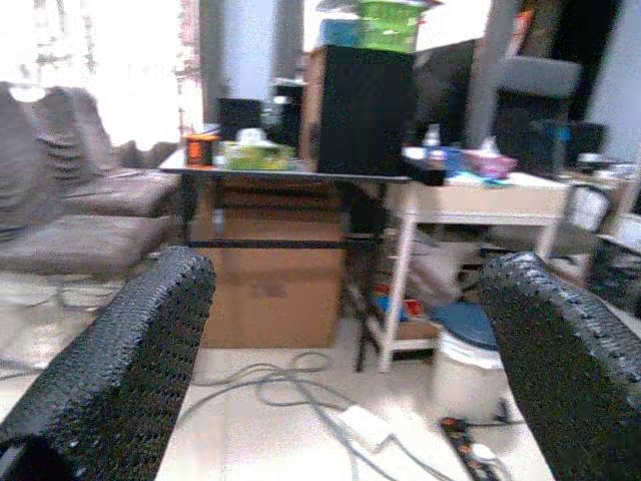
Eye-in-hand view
[request] What distance separates the surface at (x=299, y=369) from the camera?
[reply] around 1.373 metres
[request] In the actual world, the surface at (x=146, y=332) is how far from the surface at (x=456, y=367)?
[reply] around 1.230 metres
[request] how far away is the surface at (x=146, y=332) from the camera in this shot
[reply] around 0.064 metres
[request] Is the surface at (x=323, y=61) or the surface at (x=136, y=241) the nearer one?
[reply] the surface at (x=323, y=61)
[request] Report the depth value at the surface at (x=456, y=367).
[reply] around 1.163 metres
[request] Give the depth of the surface at (x=611, y=382) relative to the camera.
[reply] around 0.061 metres
